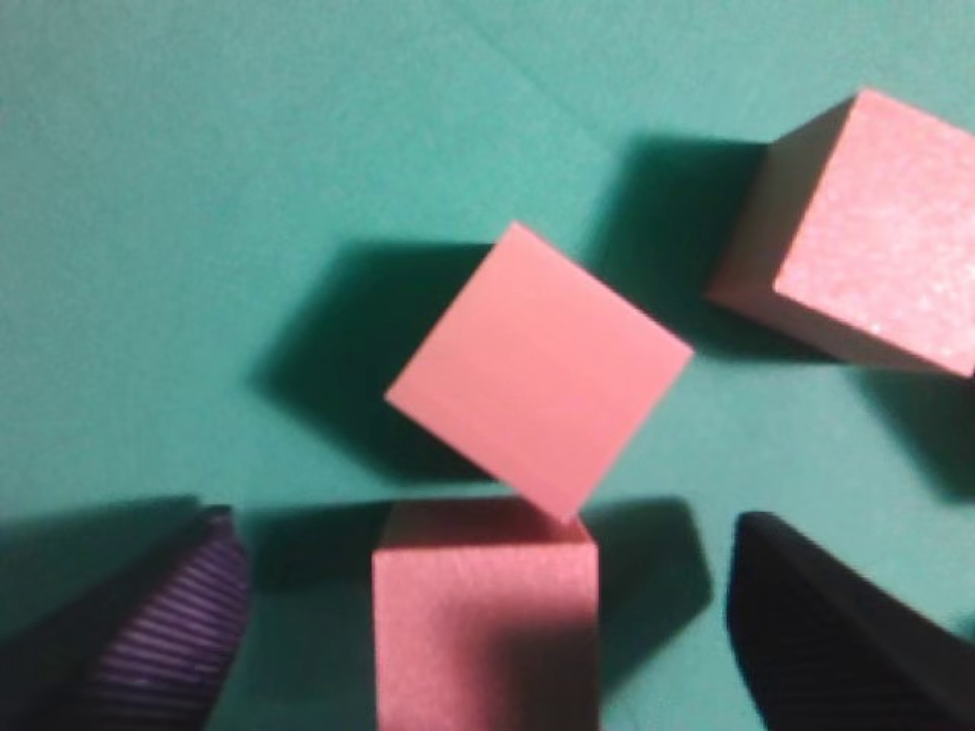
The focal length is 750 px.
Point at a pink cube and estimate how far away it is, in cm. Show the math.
Location: (540, 372)
Endpoints: (448, 308), (627, 439)
Apparent size = √((627 − 448)² + (439 − 308)²) = 222 px
Actual size ≈ 3.0 cm
Distance = focal length × actual size ÷ apparent size = 750 × 3.0 ÷ 222 = 10.1 cm
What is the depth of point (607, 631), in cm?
13.3
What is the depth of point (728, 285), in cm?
12.0
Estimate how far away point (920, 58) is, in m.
0.133
